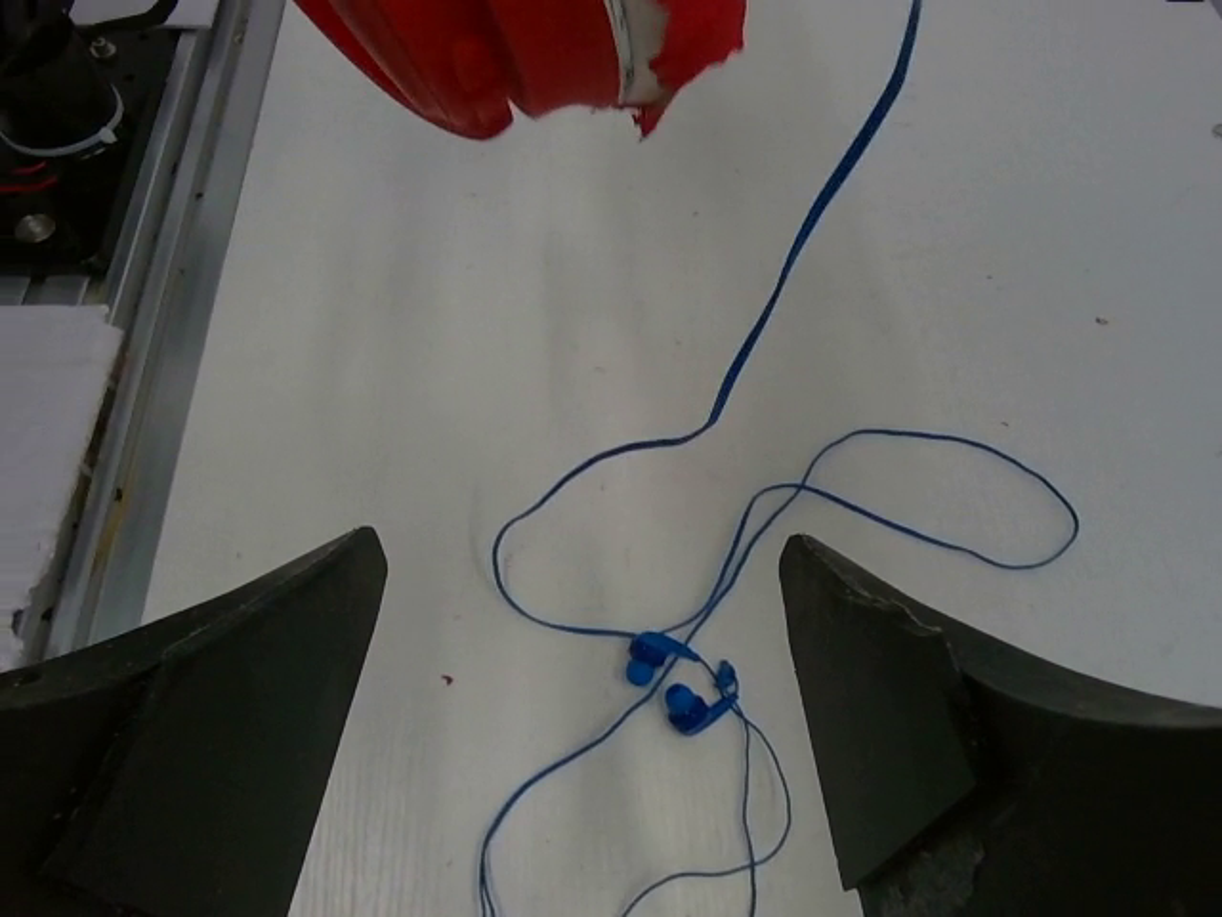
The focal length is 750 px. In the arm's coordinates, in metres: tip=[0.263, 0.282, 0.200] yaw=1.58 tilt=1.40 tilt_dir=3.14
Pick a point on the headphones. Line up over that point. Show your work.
Headphones: pixel (652, 648)
Spot straight below the gripper: (555, 725)
Error right in the picture ≈ 0.038 m
Error up in the picture ≈ 0.031 m
Picture right, in the arm's axes = (cos(yaw), sin(yaw)) = (cos(1.58), sin(1.58)) = (-0.009, 1.000)
Picture up, in the arm's axes = (-sin(yaw), cos(yaw)) = (-1.000, -0.009)
Move = error right × picture right + error up × picture up = 0.038 × (-0.009, 1.000) + 0.031 × (-1.000, -0.009) = (-0.031, 0.038) m
Goal = tip + move = (0.263, 0.282) + (-0.031, 0.038) = (0.232, 0.320) m
Distance to move = √((-0.031)² + 0.038²) = 0.049 m
Lined up before the move (within 0.02 m)? 0.049 ≥ 0.02, so no
